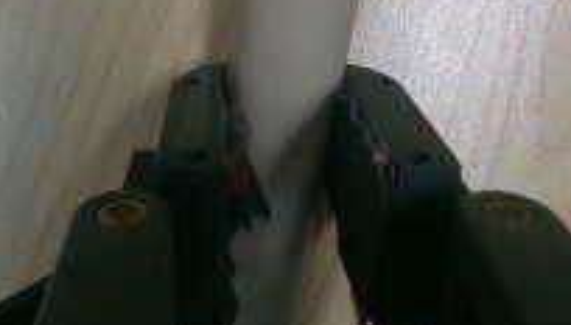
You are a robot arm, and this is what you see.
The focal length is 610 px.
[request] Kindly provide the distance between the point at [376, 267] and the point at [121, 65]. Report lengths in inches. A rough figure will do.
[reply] Somewhere around 2 in.
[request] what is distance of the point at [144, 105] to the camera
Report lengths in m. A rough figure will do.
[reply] Close to 0.11 m.
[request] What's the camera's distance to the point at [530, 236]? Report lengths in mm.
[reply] Approximately 70 mm.
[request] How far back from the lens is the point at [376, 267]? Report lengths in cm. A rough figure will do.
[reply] It's about 8 cm away.
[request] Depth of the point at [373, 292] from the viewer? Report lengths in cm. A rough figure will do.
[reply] Close to 8 cm.
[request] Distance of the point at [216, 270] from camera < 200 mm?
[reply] yes
